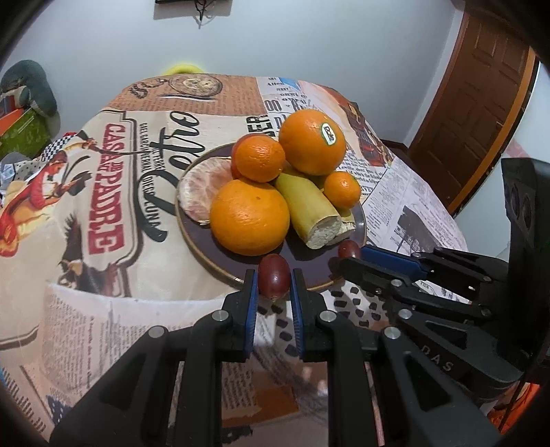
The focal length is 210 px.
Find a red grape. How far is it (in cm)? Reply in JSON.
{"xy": [274, 280], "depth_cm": 11.7}
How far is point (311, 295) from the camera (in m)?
0.097
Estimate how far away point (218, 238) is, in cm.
14.9
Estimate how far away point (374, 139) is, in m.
0.420
